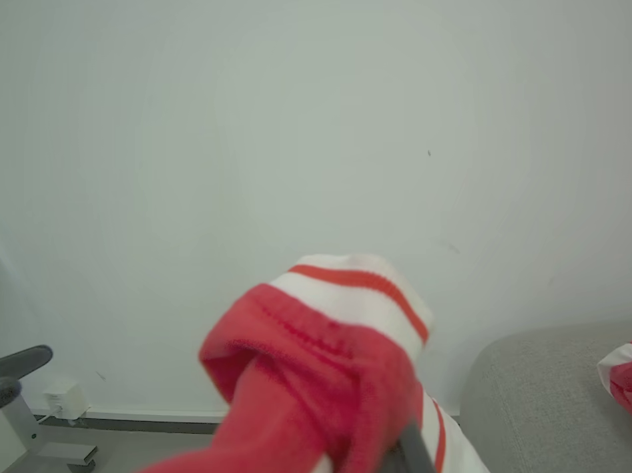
How much larger is the depth of point column 163, row 97 than that of point column 316, row 17, in millimeters? A rough figure will do. Number only.
98

How much larger is the depth of point column 591, row 286 than that of point column 630, row 426, in millimeters? A rough figure will do. Number only.
258

Depth of point column 486, row 204 from the viewer, in millimeters? A rough figure will do. Number only.
512

Measure how far point column 163, row 97 and point column 630, row 426 are from each other. (in millimeters) A rough figure will do. Number only.
767

Q: distance between point column 371, row 62 and point column 591, row 286, in millimeters? A rough figure will do. Number only.
507

Estimate the camera's range to point column 599, row 241. (in millimeters) A rough figure will do. Number only.
479

